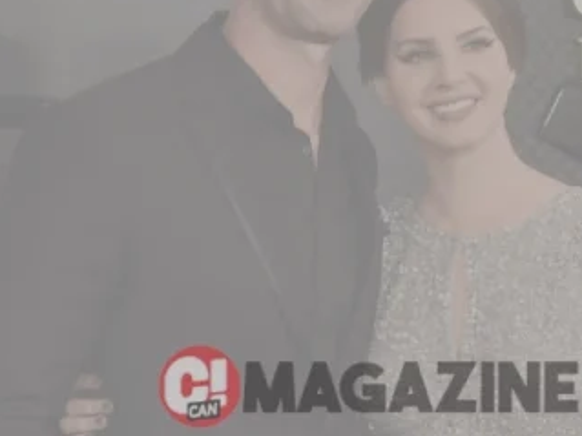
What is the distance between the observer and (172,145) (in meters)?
1.35

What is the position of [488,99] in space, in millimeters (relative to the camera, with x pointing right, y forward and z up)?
(208, 1411, 125)

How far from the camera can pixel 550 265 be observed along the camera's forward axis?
54.5 inches

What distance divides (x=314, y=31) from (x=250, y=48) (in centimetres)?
7

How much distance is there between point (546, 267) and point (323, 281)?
231 mm

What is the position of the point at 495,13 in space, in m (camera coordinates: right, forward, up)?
(0.22, 1.42, 0.22)

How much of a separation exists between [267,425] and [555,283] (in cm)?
33

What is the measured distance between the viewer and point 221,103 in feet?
4.46

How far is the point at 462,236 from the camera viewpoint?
1.39 m

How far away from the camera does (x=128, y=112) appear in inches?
53.8

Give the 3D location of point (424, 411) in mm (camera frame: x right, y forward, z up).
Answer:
(138, 1403, -201)

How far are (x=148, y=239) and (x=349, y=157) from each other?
0.73 feet

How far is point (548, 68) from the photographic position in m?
1.46

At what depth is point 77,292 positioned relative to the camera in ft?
4.28

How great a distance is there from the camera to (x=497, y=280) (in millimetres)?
1393

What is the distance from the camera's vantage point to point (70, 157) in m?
1.34

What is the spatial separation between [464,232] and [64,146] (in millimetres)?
415

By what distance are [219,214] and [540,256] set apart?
33 cm
